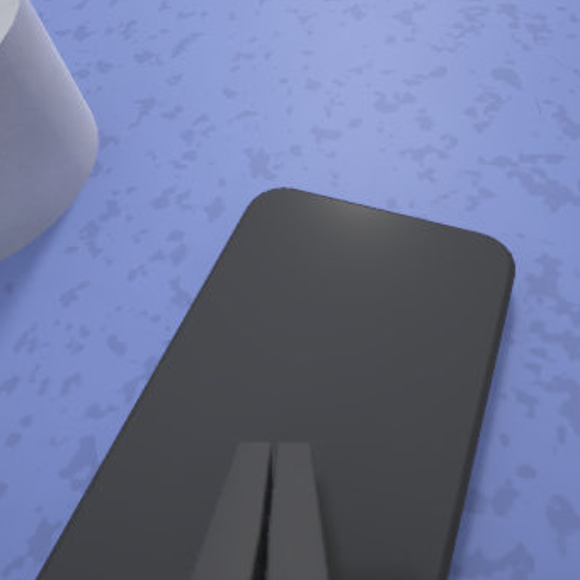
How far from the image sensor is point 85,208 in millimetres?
163

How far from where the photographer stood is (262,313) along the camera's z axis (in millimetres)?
126

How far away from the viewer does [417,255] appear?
12.9 cm

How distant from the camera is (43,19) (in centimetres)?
22.4

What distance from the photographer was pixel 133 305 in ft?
0.46

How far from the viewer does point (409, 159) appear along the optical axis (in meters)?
0.16

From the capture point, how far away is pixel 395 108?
0.559 feet

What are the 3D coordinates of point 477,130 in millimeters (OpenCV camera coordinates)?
(60, -51, 161)

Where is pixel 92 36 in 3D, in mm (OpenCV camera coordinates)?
(-81, -105, 213)

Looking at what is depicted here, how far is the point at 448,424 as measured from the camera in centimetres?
10.6
